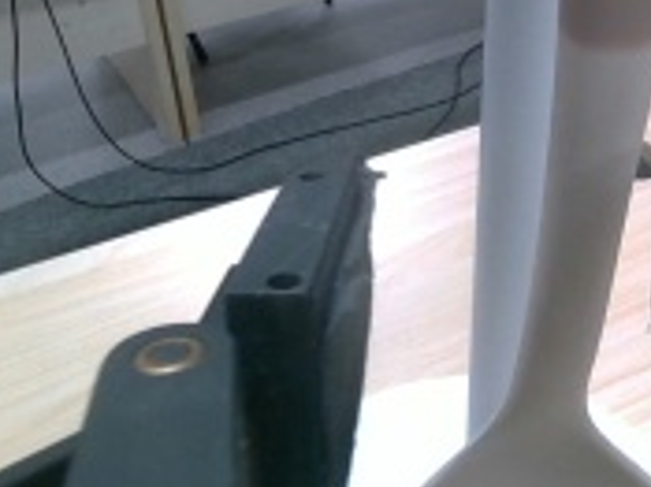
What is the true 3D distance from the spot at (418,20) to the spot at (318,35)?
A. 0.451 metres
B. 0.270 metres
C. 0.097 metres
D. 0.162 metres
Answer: B
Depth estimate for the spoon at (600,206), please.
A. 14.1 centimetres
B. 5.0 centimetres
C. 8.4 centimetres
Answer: C
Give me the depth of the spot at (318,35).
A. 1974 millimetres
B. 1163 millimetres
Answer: A
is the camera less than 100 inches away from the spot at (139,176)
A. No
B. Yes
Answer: B
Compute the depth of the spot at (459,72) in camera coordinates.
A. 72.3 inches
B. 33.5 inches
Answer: A
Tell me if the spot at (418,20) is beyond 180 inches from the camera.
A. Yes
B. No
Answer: B
